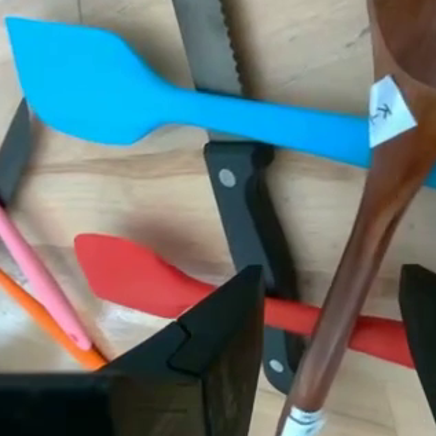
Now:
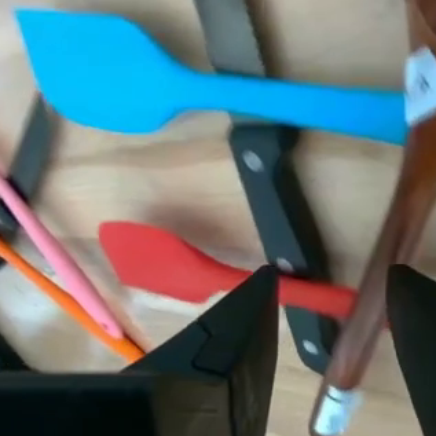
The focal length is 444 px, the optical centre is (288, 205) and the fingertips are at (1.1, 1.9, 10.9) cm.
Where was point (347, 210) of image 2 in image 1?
[317, 230]
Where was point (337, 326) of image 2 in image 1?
[302, 344]
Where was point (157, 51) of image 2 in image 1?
[141, 67]
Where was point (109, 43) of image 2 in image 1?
[94, 55]
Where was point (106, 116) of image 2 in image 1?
[88, 125]
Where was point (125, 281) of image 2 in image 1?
[98, 293]
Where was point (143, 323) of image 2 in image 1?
[113, 337]
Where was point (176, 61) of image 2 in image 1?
[159, 77]
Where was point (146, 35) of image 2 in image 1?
[131, 50]
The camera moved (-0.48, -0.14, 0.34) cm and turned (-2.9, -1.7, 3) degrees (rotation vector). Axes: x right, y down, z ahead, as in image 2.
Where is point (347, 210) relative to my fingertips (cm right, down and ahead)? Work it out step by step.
In image 1: (317, 230)
Lens distortion: small
Without the rotation = (317, 230) rotated by (2.9, 1.7, -3) degrees = (331, 206)
Disparity in x = 331 - 347 = -16 px
Pixels from centre = 331 - 288 = 43 px
Depth = (focal length · move right - pixels from centre · move ahead) / disparity = (444 · (-0.48) - 43 · 0.34) / (-16) = (-213.12 - 14.62) / (-16) = -227.74 / (-16) = 14.2 cm
Right of the camera = (x - centre x) · depth / focal length = (347 - 288) · 14.2 / 444 = 1.9 cm
Down from the camera = (y - centre y) · depth / focal length = (210 - 205) · 14.2 / 444 = 0.2 cm
Offset = (right, down, depth) - fingertips = (1.9, 0.2, 14.2) - (1.1, 1.9, 10.9) = (0.8, -1.7, 3.3) cm
Between the fingers? no
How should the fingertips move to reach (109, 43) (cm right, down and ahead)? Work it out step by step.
In image 1: (94, 55)
Lens distortion: small
Without the rotation = (94, 55) rotated by (2.9, 1.7, -3) degrees = (98, 42)
Disparity in x = 98 - 109 = -11 px
Pixels from centre = 98 - 288 = -190 px
Depth = (focal length · move right - pixels from centre · move ahead) / disparity = (444 · (-0.48) - (-190) · 0.34) / (-11) = (-213.12 - (-64.6)) / (-11) = -148.52 / (-11) = 13.5 cm
Right of the camera = (x - centre x) · depth / focal length = (109 - 288) · 13.5 / 444 = -5.4 cm
Down from the camera = (y - centre y) · depth / focal length = (43 - 205) · 13.5 / 444 = -4.9 cm
Offset = (right, down, depth) - fingertips = (-5.4, -4.9, 13.5) - (1.1, 1.9, 10.9) = (-6.5, -6.8, 2.6) cm
Between the fingers? no
